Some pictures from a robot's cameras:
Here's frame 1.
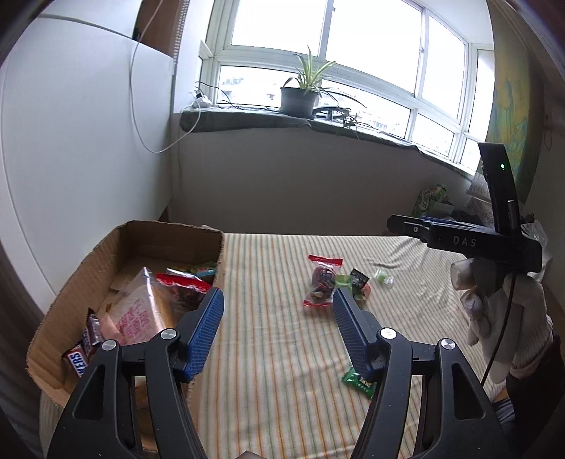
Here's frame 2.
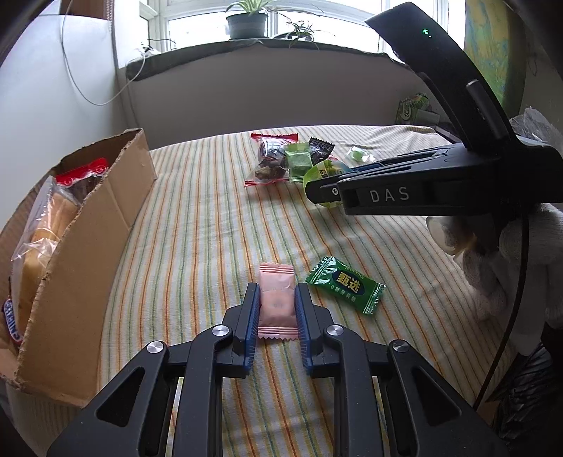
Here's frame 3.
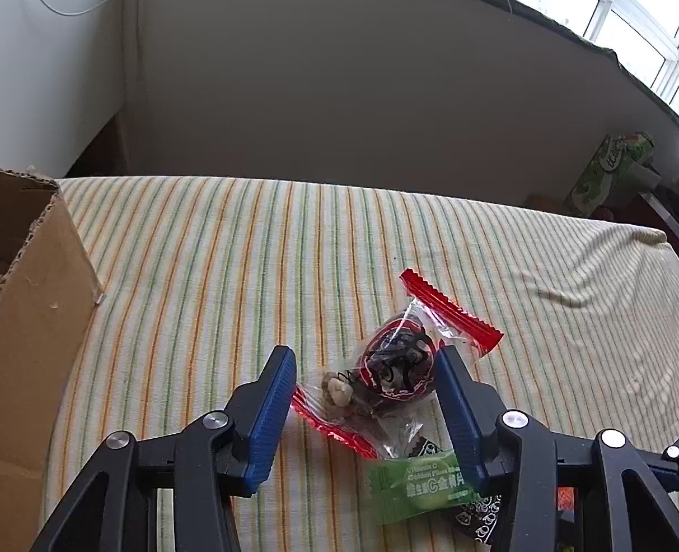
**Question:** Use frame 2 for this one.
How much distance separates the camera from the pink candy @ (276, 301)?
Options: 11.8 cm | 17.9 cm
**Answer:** 11.8 cm

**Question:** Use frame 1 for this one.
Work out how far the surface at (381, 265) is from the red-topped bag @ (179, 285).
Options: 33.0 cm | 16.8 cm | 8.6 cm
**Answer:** 33.0 cm

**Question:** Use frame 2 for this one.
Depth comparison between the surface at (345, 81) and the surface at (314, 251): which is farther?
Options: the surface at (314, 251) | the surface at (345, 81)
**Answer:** the surface at (345, 81)

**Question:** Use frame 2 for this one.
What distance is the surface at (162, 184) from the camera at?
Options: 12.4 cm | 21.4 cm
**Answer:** 21.4 cm

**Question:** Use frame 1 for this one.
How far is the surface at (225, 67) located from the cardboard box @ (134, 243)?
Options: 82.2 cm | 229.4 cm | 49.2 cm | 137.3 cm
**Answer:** 137.3 cm

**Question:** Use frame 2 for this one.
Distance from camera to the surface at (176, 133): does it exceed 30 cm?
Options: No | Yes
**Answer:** Yes

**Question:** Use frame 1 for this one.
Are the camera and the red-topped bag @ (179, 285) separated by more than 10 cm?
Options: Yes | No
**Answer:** Yes

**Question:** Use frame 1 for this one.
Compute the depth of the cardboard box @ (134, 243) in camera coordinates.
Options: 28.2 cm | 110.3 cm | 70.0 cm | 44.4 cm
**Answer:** 28.2 cm

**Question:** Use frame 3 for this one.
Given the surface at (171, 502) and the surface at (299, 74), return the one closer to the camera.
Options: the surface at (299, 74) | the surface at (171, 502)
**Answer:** the surface at (171, 502)

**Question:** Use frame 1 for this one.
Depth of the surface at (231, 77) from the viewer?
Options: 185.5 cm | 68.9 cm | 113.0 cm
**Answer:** 113.0 cm

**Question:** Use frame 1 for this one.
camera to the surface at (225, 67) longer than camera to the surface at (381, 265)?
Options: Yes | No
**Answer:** Yes

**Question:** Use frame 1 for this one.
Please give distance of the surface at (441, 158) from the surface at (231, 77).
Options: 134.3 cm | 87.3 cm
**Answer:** 134.3 cm

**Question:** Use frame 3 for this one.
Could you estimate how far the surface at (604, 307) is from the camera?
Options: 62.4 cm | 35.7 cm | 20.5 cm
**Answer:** 20.5 cm

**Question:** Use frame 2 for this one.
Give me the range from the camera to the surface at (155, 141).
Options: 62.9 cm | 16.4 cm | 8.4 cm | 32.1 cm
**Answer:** 62.9 cm

